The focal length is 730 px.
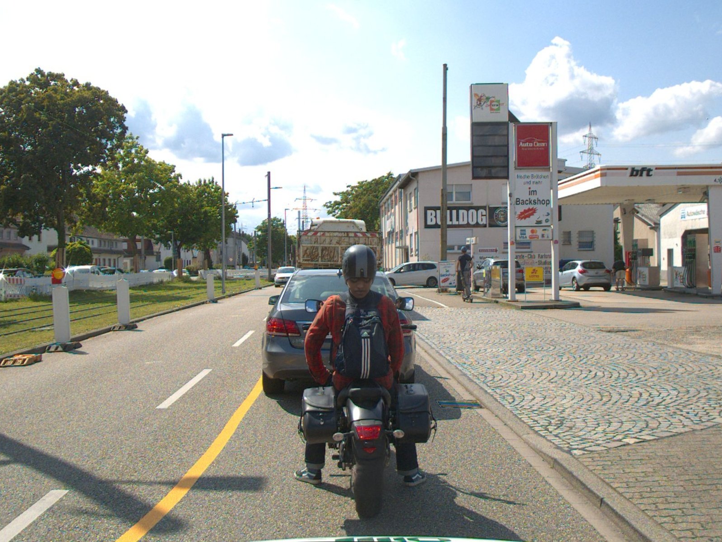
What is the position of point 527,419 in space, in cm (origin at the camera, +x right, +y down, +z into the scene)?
(165, 140, 724)

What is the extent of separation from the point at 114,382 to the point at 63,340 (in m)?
5.12

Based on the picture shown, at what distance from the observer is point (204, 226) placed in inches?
2914

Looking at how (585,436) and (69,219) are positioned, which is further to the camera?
(69,219)

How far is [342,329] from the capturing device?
4.80 meters

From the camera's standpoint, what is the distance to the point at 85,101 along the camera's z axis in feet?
128

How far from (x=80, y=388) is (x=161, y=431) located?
9.78ft

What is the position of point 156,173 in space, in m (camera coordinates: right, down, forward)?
(-16.80, -7.64, 59.58)

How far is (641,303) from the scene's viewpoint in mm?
25501

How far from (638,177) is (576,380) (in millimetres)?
21415

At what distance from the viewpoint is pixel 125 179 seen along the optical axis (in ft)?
179

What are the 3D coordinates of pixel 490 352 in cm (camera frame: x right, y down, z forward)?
(222, 133, 1255)

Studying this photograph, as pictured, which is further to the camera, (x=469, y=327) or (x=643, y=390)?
(x=469, y=327)

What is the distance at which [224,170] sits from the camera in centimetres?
4148

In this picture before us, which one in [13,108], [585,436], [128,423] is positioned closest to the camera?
[585,436]

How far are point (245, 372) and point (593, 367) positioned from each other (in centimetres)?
493

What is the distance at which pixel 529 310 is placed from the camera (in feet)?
73.1

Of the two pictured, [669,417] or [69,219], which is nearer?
[669,417]

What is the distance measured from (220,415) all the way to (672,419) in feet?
14.6

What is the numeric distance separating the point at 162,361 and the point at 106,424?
5.05 metres

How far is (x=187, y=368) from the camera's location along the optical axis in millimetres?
11073

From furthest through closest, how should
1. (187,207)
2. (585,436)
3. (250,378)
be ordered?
(187,207)
(250,378)
(585,436)

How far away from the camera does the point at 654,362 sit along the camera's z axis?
10.5 m
